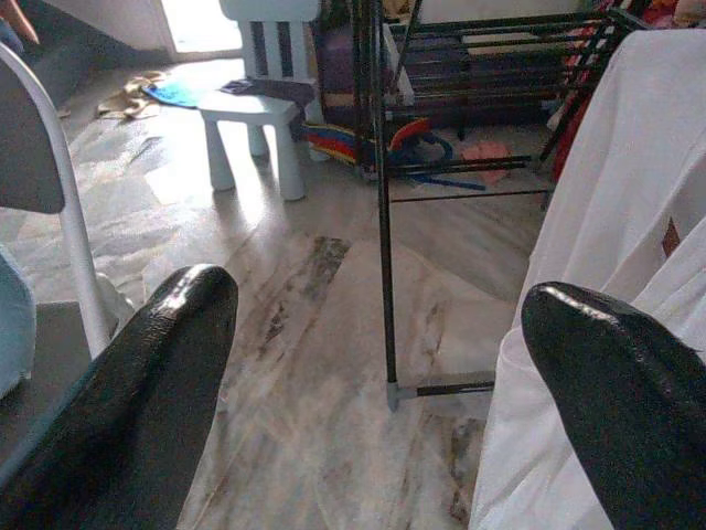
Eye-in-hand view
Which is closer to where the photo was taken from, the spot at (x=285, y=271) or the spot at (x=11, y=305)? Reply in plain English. The closer one is the spot at (x=11, y=305).
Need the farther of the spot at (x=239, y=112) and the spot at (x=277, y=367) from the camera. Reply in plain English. The spot at (x=239, y=112), it's more distant.
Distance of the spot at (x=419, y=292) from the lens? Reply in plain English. Maybe 1.074 meters.
